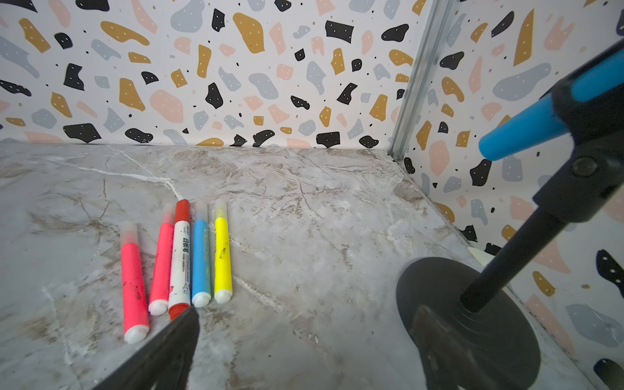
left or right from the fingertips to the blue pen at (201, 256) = left
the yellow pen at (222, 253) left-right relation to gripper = left
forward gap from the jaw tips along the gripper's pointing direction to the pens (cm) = 10.6
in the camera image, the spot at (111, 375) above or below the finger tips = below
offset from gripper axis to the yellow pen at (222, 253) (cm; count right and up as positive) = [-9.0, -6.5]
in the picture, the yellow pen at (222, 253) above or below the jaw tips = above
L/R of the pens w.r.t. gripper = left
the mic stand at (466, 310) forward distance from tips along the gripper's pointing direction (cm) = 6.9
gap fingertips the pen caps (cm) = 23.6
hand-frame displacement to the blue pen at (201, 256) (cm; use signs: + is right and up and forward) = [-10.9, -6.4, 10.9]
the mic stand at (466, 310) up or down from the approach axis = down
